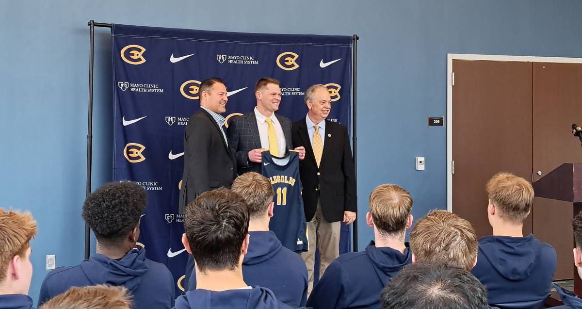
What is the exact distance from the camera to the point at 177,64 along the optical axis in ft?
13.8

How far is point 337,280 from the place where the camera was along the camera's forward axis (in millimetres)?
1962

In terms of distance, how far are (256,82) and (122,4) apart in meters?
1.24

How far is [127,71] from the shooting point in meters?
4.07

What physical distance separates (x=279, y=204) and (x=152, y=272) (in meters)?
2.00

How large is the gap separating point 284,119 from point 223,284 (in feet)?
9.17

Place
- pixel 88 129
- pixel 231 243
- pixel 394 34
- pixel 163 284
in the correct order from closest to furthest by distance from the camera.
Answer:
pixel 231 243
pixel 163 284
pixel 88 129
pixel 394 34

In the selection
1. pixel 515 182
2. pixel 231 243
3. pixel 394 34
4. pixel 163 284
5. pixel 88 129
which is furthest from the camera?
pixel 394 34

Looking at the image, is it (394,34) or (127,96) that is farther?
(394,34)

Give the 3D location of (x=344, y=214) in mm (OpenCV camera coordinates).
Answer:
(426, 474, 4137)

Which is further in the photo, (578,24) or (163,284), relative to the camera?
(578,24)

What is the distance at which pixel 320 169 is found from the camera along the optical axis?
411 cm

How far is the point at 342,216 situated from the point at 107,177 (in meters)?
1.89

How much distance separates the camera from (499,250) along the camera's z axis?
224 centimetres

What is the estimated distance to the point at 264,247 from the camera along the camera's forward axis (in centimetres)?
207

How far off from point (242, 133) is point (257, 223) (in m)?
1.73

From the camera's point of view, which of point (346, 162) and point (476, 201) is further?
point (476, 201)

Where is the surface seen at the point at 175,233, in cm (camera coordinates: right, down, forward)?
(-92, 63, 416)

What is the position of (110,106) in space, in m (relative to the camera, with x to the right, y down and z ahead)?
(-1.44, -0.38, 4.15)

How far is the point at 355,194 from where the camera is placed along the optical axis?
4.16 m

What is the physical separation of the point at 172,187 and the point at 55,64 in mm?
1301

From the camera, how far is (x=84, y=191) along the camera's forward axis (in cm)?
408

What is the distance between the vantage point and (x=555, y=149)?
5.15 meters
